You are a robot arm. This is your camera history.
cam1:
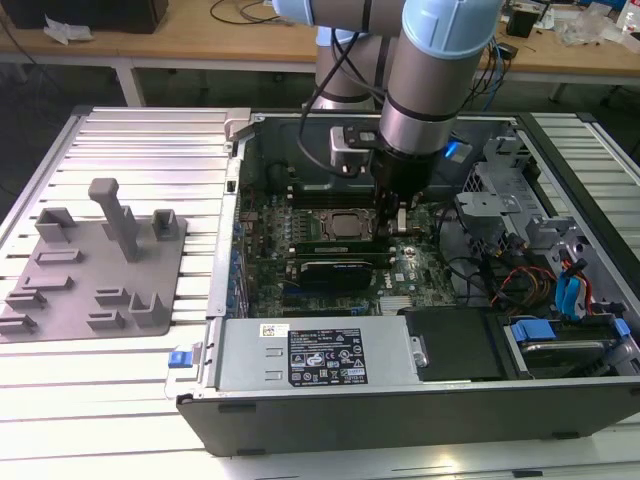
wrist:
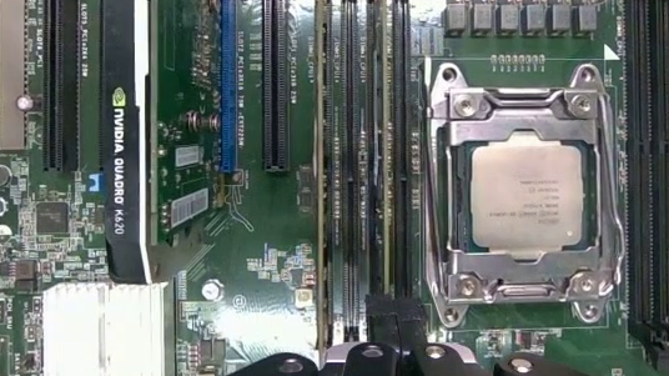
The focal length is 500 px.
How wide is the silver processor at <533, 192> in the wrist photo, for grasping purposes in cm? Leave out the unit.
4.5

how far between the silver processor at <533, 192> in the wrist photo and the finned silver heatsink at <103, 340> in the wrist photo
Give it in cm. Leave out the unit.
16.9

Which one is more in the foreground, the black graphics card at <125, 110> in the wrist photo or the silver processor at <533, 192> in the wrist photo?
black graphics card

